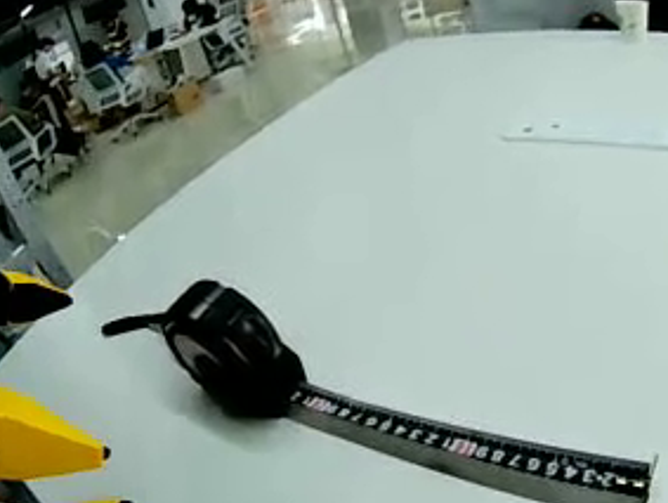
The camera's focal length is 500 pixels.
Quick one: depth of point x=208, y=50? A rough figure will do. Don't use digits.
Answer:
four hundred sixty-nine centimetres
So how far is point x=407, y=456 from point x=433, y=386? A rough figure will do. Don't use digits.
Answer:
five centimetres
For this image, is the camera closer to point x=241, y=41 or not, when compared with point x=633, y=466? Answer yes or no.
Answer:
no
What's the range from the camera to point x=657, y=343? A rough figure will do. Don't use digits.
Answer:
twenty-six centimetres
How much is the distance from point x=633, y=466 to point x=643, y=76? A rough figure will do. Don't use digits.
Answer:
sixty-four centimetres
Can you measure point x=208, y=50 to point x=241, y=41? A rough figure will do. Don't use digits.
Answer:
thirty-six centimetres
